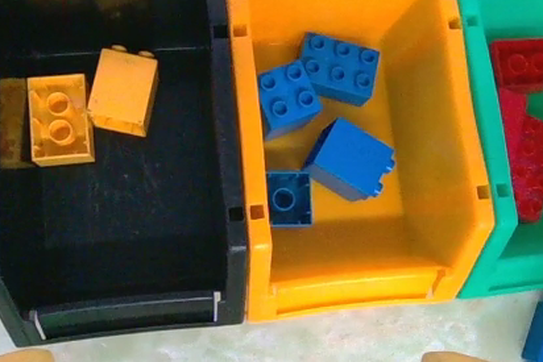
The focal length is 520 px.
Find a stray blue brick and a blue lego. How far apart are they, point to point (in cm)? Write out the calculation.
Stray blue brick: at (340, 67), depth ~ 31.1 cm
Blue lego: at (349, 162), depth ~ 29.4 cm
Offset across the image ~ 5.8 cm
Depth offset = 31.1 - 29.4 = 1.7 cm
Total distance = sqrt(offset across the image**2 + depth offset**2) = sqrt(5.8**2 + 1.7**2) = 6.0 cm
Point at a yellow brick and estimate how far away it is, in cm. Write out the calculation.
Pixel: (123, 90)
Edges: (114, 131), (131, 55)
Size in the image = sqrt((131 - 114)**2 + (131 - 55)**2) = 78 px
True size ~ 4.5 cm
Depth = focal length * true size / size in the image = 520 * 4.5 / 78 = 30.0 cm
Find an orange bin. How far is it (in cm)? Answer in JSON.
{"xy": [405, 245], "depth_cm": 32.1}
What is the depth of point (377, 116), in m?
0.333
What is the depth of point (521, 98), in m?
0.312
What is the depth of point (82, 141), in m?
0.296
